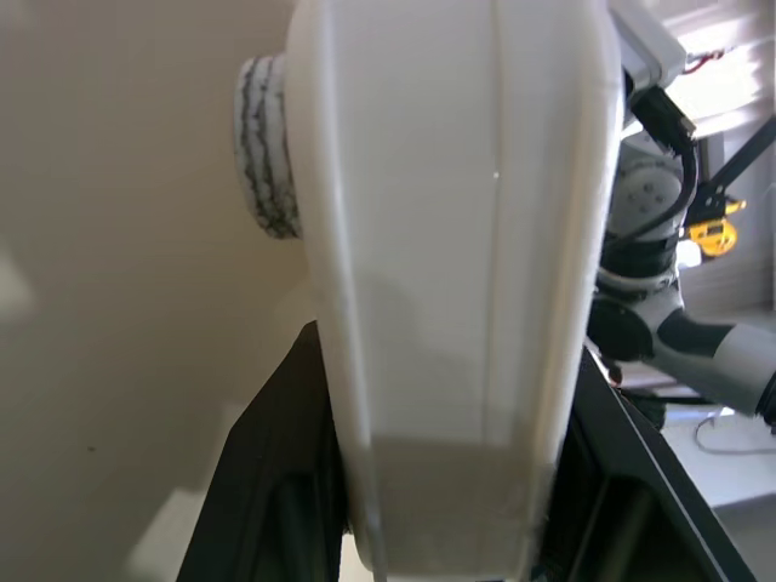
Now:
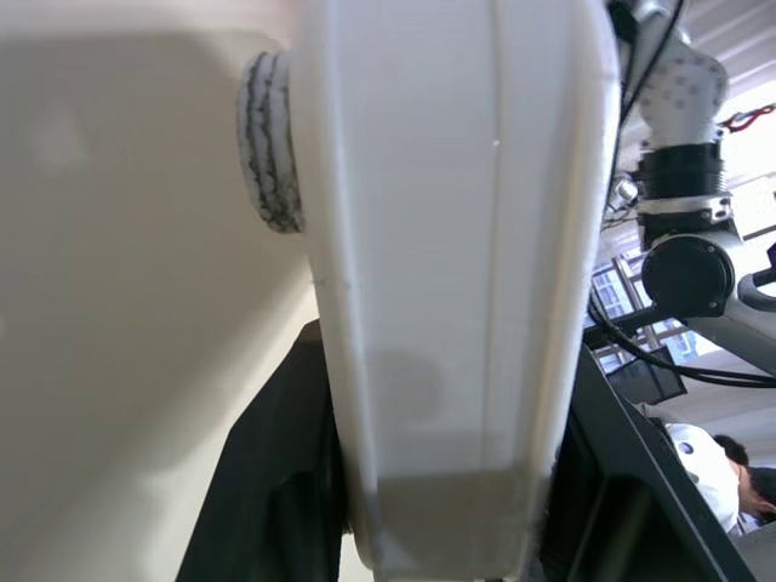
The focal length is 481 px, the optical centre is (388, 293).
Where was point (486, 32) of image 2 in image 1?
moved
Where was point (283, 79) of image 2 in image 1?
moved
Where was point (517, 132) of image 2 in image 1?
moved
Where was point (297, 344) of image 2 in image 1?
on the gripper
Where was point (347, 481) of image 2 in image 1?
on the gripper
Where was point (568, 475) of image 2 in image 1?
on the gripper
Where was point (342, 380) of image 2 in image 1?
moved
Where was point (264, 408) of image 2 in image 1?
on the gripper
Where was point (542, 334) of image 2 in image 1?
moved
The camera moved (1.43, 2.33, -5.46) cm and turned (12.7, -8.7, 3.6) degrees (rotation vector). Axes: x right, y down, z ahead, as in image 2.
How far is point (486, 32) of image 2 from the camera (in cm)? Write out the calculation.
In image 1: it moved, so can't triangulate
Depth by eye ≈ 5.1 cm
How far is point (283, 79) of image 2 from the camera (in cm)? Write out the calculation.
In image 1: it moved, so can't triangulate
Depth by eye ≈ 5.8 cm
